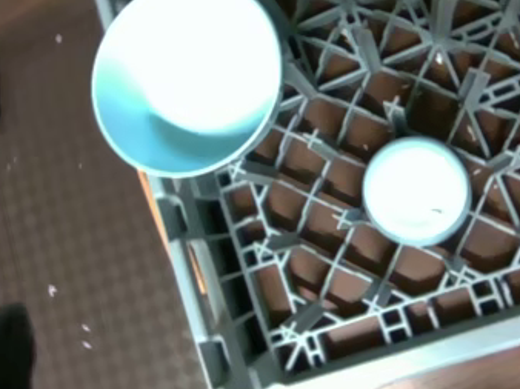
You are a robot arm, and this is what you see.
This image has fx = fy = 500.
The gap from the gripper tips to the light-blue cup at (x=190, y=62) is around 265 millimetres.
